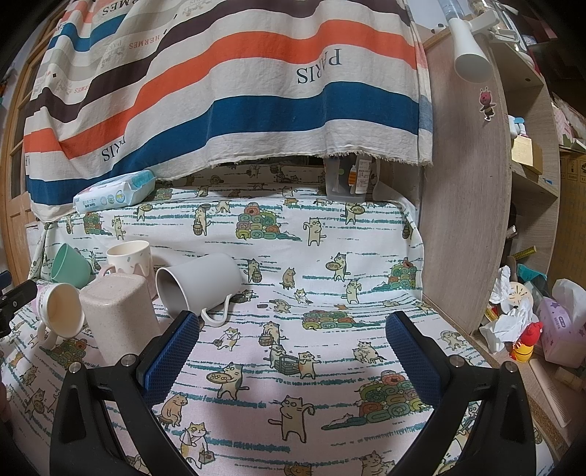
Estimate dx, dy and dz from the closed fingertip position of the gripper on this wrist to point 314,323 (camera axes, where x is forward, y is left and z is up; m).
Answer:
(0.170, -0.027, -0.069)

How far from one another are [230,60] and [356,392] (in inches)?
19.25

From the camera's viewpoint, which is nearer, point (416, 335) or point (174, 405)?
point (416, 335)

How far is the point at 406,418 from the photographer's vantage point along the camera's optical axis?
0.140m

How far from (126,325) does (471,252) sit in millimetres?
417

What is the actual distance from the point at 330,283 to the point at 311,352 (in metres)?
0.181

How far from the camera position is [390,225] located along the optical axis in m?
0.394

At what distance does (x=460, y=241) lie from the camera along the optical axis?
27.7 cm

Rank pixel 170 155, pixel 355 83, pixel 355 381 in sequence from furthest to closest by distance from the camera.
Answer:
pixel 170 155 → pixel 355 83 → pixel 355 381

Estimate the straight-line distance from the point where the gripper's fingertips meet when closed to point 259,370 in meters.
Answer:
0.127

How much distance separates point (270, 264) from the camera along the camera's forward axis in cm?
40.2

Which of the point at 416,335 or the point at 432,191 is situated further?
the point at 432,191

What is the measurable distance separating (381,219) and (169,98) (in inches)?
18.99

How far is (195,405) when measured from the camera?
0.499 feet

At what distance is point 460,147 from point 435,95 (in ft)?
0.388

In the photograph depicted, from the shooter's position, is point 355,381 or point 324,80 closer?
point 355,381

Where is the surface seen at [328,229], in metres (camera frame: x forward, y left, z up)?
(0.390, -0.061, 0.031)

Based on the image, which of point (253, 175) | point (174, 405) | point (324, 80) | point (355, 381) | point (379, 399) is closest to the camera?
point (174, 405)

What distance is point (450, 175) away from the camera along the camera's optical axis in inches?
11.22

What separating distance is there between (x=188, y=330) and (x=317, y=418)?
144 millimetres

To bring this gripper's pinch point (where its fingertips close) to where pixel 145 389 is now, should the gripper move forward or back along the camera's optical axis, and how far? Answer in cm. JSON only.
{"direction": "back", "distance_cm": 7.6}

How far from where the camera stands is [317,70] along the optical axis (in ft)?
1.004

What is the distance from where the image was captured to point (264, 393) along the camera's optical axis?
0.587 feet

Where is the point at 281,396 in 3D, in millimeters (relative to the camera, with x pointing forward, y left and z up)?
(177, 11, -139)

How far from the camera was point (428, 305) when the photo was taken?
0.328m

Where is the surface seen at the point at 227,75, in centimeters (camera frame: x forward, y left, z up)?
(27.7, 10.7, 28.0)

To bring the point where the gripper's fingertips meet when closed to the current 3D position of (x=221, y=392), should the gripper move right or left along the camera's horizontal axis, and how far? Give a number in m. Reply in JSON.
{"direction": "left", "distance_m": 0.070}
